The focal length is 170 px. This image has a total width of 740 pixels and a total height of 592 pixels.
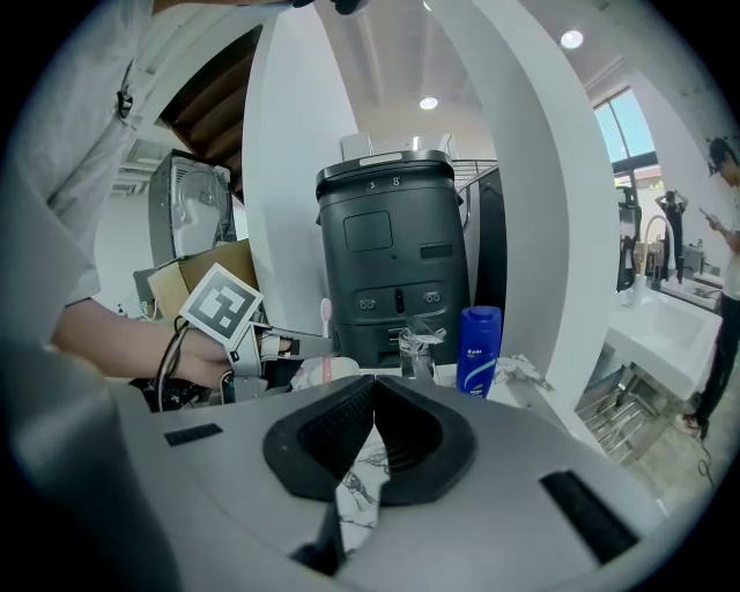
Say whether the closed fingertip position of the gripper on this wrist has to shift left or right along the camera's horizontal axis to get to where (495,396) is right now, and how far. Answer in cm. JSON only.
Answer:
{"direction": "right", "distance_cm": 22.5}

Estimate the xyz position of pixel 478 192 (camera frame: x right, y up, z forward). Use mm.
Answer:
(493, 466, 690)

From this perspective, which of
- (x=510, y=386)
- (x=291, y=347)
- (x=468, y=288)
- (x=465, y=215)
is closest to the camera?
(x=291, y=347)

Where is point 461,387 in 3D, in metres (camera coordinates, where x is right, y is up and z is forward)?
(0.126, -0.139, 0.216)

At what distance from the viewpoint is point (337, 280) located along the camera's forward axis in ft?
2.127

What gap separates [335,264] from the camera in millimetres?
630

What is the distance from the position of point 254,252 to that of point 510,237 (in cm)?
83.9

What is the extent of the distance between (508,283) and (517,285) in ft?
0.171

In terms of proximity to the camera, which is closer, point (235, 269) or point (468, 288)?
point (235, 269)

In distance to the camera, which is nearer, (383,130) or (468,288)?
(468,288)

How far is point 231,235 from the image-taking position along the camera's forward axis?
1159mm

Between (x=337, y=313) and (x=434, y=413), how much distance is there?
2.178ft

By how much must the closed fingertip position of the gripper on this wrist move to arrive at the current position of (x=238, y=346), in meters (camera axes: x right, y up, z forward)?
(-0.125, -0.001, 0.035)

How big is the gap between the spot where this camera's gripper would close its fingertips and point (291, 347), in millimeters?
127

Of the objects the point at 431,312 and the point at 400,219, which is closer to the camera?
the point at 400,219

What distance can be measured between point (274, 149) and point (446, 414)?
2.908ft

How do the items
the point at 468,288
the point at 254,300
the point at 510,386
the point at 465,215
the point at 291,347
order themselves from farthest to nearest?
the point at 465,215, the point at 468,288, the point at 510,386, the point at 291,347, the point at 254,300

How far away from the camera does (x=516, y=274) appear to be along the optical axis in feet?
1.377

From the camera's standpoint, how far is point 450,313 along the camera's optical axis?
0.601m

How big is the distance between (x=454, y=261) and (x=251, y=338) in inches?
23.65

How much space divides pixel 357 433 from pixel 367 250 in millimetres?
544

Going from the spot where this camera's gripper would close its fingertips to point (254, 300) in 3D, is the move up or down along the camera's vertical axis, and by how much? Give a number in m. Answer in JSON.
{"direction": "up", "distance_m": 0.044}

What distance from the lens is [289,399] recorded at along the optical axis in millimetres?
71

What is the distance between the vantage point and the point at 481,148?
13.156ft

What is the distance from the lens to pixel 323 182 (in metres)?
0.518

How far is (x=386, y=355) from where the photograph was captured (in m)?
0.668

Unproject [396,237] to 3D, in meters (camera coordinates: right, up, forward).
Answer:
(0.073, 0.176, 0.559)
